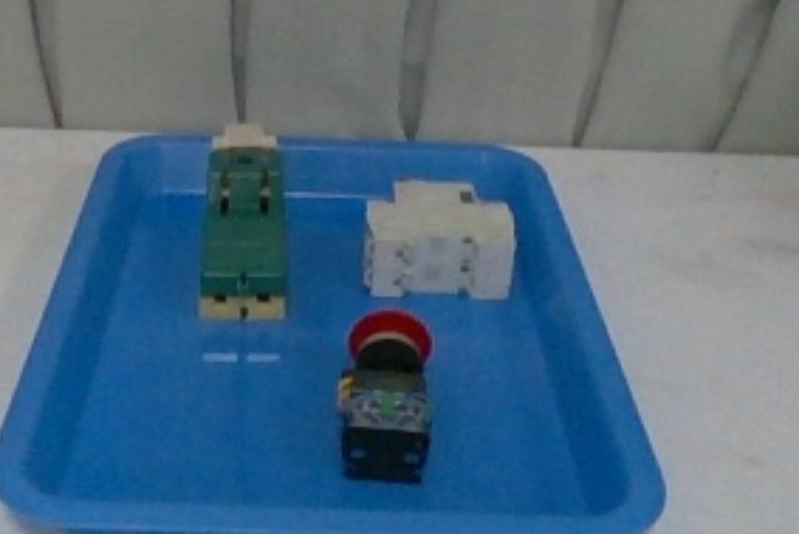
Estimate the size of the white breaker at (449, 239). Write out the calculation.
Actual size ≈ 7.6 cm
Opposite edges: (365, 237), (515, 241)
Apparent size = √((515 - 365)² + (241 - 237)²) = 150 px
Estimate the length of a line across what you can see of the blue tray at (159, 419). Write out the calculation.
Actual size ≈ 25.8 cm
Opposite edges: (39, 332), (614, 350)
Apparent size = √((614 - 39)² + (350 - 332)²) = 575 px
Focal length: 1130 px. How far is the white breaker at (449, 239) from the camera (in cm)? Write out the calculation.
Distance = focal length · actual size / apparent size = 1130 · 7.6 / 150 = 57.3 cm
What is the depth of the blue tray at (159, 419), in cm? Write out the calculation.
Distance = focal length · actual size / apparent size = 1130 · 25.8 / 575 = 50.7 cm
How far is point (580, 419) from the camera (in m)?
0.49
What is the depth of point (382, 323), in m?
0.51
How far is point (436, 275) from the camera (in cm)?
58.6
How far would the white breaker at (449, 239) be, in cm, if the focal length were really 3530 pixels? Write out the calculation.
Distance = focal length · actual size / apparent size = 3530 · 7.6 / 150 = 178.9 cm
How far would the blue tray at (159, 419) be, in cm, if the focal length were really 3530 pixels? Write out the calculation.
Distance = focal length · actual size / apparent size = 3530 · 25.8 / 575 = 158.4 cm
